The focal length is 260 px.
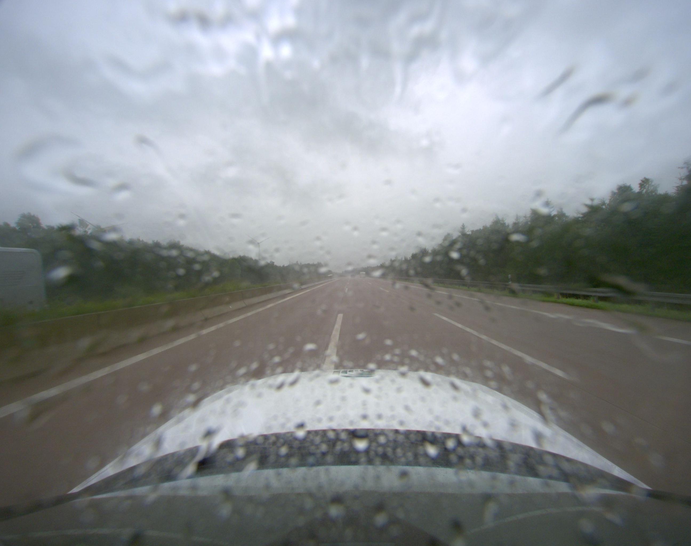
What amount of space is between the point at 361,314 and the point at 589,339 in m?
6.08

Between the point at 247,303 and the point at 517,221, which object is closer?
the point at 247,303

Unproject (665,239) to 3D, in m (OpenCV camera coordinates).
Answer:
(25.52, -2.57, 20.91)

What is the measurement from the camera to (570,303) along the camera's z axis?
38.3 ft

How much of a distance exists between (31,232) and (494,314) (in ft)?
279

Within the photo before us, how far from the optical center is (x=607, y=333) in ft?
20.2

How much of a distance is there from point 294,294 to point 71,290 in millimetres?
11381

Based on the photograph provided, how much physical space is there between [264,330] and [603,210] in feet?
137

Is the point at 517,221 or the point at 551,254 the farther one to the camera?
the point at 517,221

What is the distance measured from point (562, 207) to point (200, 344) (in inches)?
1953

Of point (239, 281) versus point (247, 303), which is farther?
point (239, 281)

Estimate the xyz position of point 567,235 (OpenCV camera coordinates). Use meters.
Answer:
(24.99, -4.10, 29.75)

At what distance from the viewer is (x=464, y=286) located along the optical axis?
24264 millimetres

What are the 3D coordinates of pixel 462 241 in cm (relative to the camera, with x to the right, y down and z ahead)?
(2582, -689, 5927)

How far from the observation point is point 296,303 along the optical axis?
13650mm

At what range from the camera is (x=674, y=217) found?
20.1 metres

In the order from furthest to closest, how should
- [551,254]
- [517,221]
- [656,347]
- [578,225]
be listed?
[517,221]
[551,254]
[578,225]
[656,347]

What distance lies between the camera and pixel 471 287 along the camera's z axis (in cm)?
2321

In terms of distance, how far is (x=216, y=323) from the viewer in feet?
28.0

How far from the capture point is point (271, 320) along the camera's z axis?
8.59 metres

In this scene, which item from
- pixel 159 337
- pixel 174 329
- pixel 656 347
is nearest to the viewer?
pixel 656 347

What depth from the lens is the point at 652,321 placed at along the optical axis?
7490mm

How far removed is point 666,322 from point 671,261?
2126 cm
